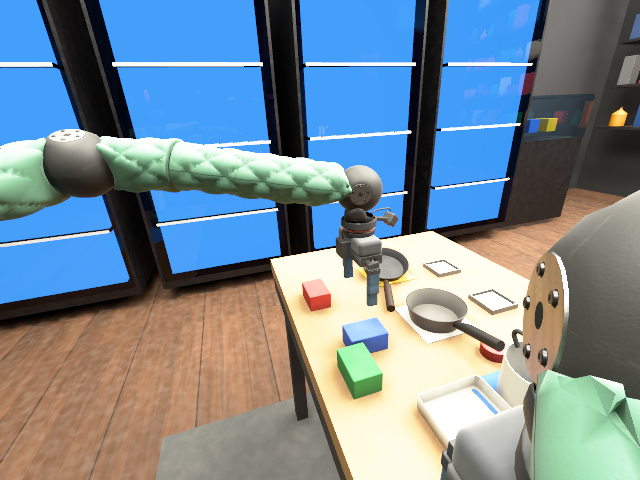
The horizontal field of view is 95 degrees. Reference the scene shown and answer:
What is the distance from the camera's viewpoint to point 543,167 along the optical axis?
315.9 cm

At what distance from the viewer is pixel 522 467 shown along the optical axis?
0.103 metres

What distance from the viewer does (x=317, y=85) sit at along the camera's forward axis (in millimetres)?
2101

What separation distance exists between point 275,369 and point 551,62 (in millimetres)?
5036

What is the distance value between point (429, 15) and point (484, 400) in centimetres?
277.4

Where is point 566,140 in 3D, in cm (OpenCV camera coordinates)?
(261.0, -105.3, 312.3)

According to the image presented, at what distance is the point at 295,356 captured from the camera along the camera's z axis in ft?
3.907

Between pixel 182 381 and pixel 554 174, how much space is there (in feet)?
13.108

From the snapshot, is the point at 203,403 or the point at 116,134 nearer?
the point at 203,403

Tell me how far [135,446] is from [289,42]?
8.050 ft

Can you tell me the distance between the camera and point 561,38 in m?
3.811

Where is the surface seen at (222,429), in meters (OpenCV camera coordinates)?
(-0.432, 0.840, 1.308)

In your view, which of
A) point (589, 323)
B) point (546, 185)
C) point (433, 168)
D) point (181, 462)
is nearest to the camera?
point (589, 323)

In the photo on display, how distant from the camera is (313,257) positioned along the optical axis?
1085 mm

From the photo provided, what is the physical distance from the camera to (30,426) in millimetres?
1383

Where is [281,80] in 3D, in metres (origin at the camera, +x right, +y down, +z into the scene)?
(-0.321, -1.328, 2.457)

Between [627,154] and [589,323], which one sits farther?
[627,154]

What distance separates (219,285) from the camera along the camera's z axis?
250.0 centimetres

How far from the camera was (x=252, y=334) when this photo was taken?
190.7 centimetres

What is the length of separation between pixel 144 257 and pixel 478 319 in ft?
8.114

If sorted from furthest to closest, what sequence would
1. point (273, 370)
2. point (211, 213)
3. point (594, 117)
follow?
point (594, 117), point (211, 213), point (273, 370)

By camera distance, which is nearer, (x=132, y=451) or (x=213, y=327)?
(x=132, y=451)

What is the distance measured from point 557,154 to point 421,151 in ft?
5.572
